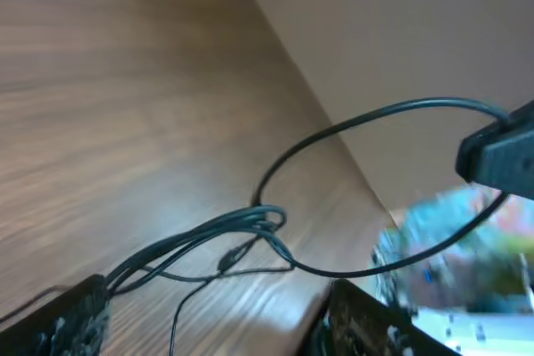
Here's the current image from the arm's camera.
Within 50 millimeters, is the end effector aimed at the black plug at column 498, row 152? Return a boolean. false
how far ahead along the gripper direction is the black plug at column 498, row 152 Around 4.1 centimeters to go.
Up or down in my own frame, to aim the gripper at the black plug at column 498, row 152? It's up.
